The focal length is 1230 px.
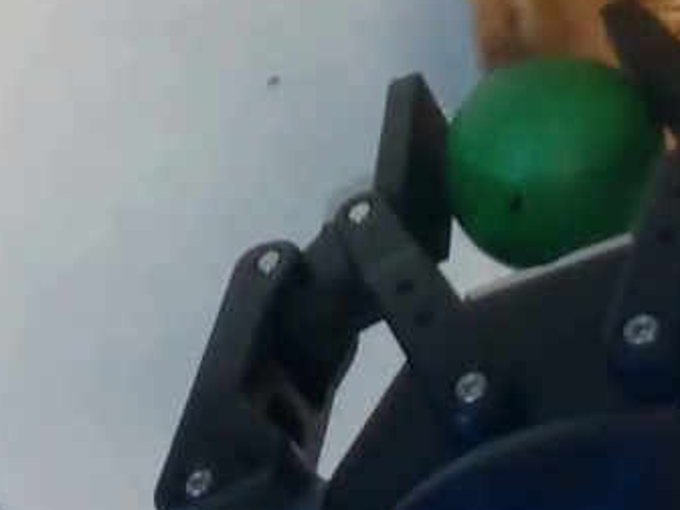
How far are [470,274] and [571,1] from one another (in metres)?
0.125

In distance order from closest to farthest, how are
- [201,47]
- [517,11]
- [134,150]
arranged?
[517,11], [201,47], [134,150]

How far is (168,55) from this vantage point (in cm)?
36.1

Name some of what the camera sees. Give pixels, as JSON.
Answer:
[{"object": "ball", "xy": [547, 156]}]

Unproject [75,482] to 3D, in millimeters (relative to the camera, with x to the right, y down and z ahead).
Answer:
(-104, 89, 489)

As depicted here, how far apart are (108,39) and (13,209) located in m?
0.078

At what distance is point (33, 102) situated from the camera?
38.0 centimetres

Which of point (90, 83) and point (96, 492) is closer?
point (90, 83)

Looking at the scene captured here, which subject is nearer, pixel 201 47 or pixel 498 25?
pixel 498 25

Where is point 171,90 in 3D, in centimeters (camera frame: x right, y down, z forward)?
(-5.0, -4.9, 36.9)

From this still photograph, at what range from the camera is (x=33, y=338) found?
444mm

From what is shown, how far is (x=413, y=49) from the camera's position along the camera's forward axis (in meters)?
0.346

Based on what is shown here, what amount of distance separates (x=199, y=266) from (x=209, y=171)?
0.039m

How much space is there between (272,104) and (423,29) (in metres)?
0.053

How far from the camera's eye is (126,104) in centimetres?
37.5

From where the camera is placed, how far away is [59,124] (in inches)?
15.10

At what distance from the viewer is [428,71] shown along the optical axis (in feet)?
1.147

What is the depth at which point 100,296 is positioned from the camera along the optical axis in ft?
1.397
